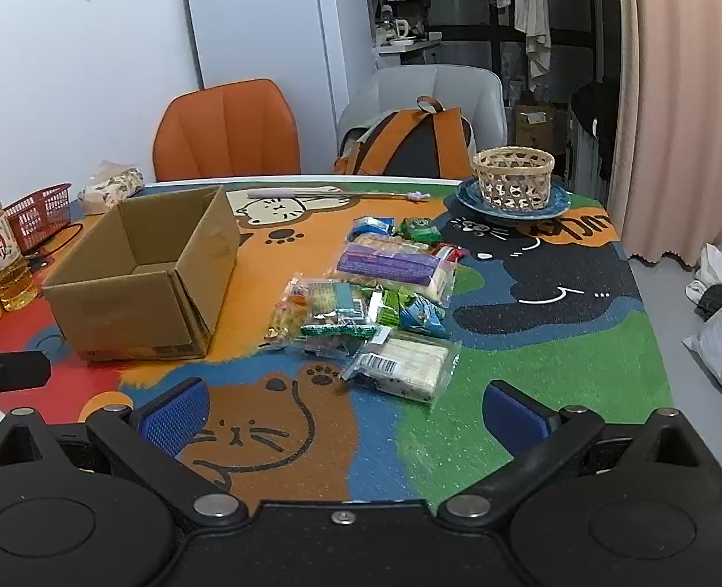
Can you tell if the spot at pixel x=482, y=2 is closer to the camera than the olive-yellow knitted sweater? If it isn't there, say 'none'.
none
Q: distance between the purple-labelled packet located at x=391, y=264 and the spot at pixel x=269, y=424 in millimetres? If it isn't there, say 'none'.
202
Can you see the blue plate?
Yes
